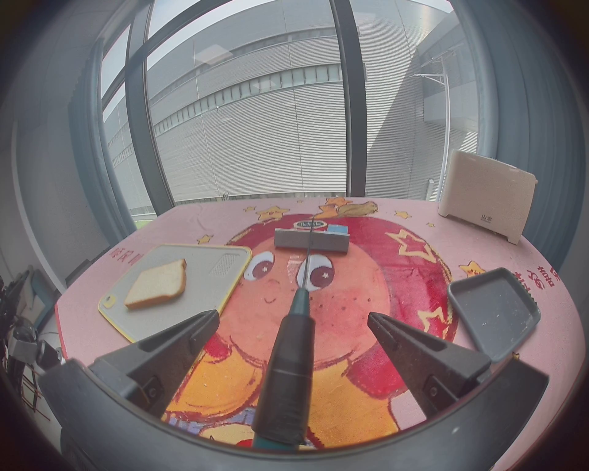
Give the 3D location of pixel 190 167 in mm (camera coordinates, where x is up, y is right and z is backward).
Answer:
(418, -633, -828)

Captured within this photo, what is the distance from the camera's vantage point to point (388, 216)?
30.8 cm

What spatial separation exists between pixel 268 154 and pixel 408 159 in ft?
2.149

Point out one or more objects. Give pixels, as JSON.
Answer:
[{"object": "knife", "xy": [289, 368]}]

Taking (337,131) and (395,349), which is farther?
(337,131)

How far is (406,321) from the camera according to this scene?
0.124 metres

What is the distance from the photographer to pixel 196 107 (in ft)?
2.042

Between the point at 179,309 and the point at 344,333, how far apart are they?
0.187 metres

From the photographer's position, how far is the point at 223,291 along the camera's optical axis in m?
0.183

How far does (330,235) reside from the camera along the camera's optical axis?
229mm

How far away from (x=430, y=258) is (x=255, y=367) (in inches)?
10.12

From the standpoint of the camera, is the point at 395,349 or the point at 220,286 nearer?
the point at 395,349

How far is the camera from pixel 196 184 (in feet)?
2.923

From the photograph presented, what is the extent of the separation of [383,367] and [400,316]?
0.183ft

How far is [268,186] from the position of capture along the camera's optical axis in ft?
2.753

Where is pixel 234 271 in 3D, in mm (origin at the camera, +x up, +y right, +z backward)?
(-50, -84, -213)

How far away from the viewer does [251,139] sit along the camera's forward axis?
0.689 meters

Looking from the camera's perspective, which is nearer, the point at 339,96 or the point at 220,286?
the point at 220,286
